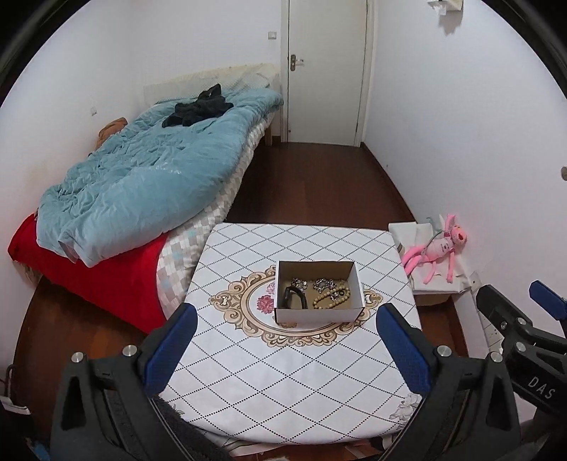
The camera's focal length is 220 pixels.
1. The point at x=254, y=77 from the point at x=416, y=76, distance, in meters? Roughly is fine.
1.49 m
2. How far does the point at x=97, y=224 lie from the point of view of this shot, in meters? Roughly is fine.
0.41 m
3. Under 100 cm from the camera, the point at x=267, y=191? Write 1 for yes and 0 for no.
0
